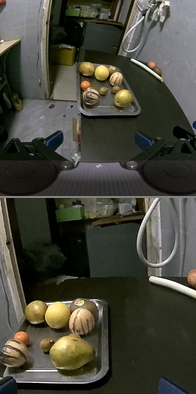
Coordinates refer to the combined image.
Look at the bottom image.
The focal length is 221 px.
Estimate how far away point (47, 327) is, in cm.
49.8
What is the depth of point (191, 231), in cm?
69.7
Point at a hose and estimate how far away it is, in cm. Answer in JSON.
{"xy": [140, 237], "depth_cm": 78.1}
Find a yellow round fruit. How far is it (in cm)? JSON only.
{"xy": [57, 315], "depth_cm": 46.3}
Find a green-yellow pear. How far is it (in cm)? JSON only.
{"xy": [72, 352], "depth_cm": 33.7}
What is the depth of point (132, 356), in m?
0.38
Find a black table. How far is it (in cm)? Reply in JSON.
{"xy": [173, 343], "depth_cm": 39.7}
